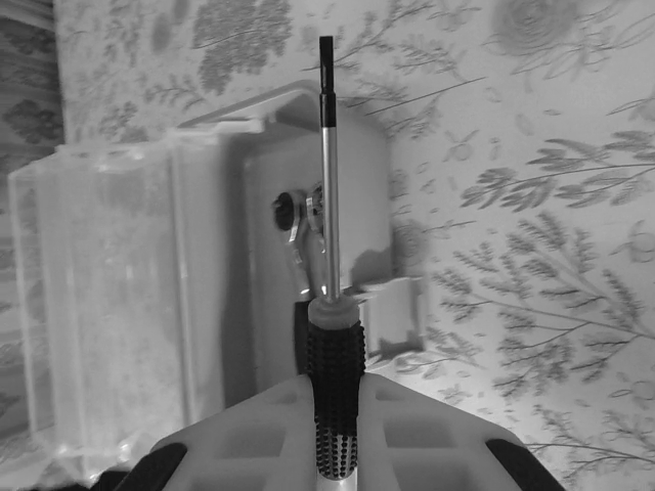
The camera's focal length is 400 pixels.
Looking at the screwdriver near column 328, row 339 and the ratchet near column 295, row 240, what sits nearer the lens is the screwdriver.
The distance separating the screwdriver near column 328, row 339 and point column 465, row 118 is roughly 19 cm.
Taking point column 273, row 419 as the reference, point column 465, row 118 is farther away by 16 cm.
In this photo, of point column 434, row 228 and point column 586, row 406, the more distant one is point column 434, row 228.
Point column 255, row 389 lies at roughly 34 cm from the camera.
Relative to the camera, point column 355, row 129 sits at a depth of 22 cm.
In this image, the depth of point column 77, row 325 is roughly 30 cm.
